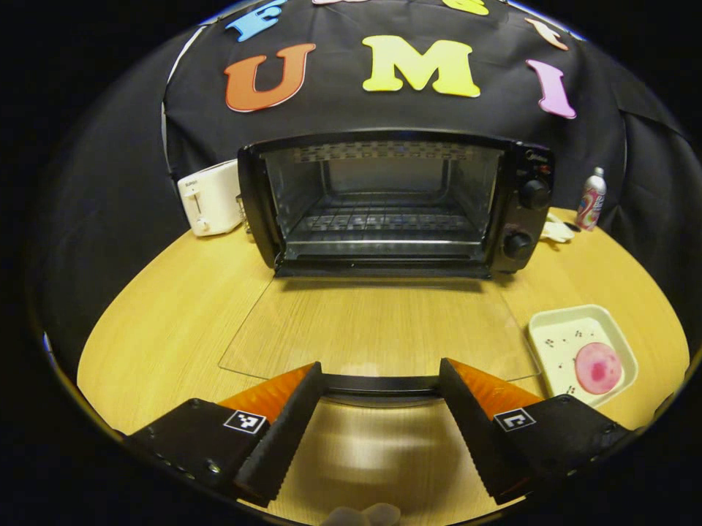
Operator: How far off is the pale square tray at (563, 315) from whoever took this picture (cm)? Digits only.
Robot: 18.6
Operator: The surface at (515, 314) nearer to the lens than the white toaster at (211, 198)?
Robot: yep
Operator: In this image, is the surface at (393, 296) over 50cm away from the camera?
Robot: nope
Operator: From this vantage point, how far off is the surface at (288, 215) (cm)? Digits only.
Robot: 30.7
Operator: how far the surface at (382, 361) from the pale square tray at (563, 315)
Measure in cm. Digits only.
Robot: 22.7
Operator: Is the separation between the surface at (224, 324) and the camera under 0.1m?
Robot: nope
